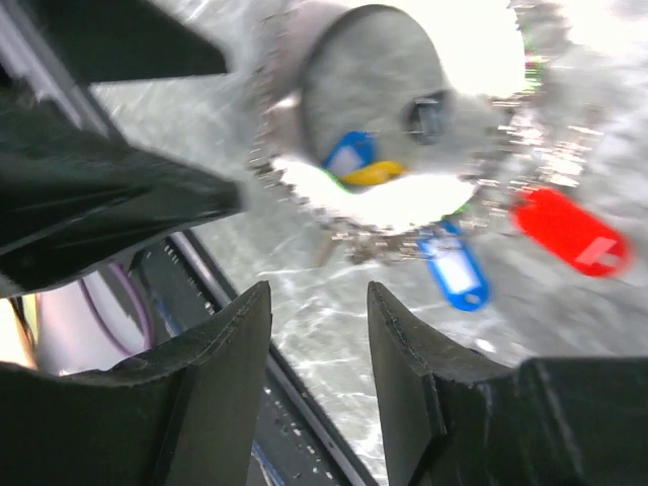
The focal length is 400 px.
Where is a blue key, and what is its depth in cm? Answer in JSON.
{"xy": [453, 265], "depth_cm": 20.1}
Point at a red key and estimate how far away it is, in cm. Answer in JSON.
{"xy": [579, 238], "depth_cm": 16.2}
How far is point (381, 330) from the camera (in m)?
0.11
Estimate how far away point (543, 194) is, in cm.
16.7
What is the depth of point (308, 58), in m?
0.22
